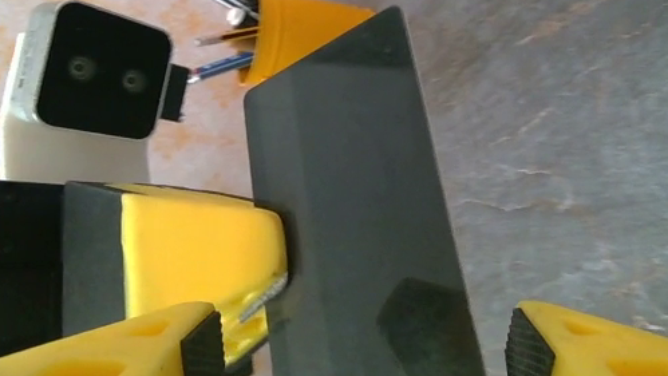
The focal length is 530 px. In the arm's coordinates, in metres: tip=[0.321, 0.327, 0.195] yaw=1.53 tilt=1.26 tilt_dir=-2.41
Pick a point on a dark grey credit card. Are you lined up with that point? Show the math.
Dark grey credit card: at (358, 253)
Where the gripper would land if lowered vertically: (424, 322)
Gap right in the image ≈ -0.013 m
Gap up in the image ≈ 0.013 m
Image right, in the arm's axes = (cos(yaw), sin(yaw)) = (cos(1.53), sin(1.53)) = (0.041, 0.999)
Image up, in the arm's axes = (-sin(yaw), cos(yaw)) = (-0.999, 0.041)
Move = gap right × image right + gap up × image up = -0.013 × (0.041, 0.999) + 0.013 × (-0.999, 0.041) = (-0.014, -0.012) m
New position = tip + move = (0.321, 0.327) + (-0.014, -0.012) = (0.307, 0.315) m
Length of the move = √((-0.014)² + (-0.012)²) = 0.018 m
Lined up (within 0.02 m)? 0.018 < 0.02, so yes
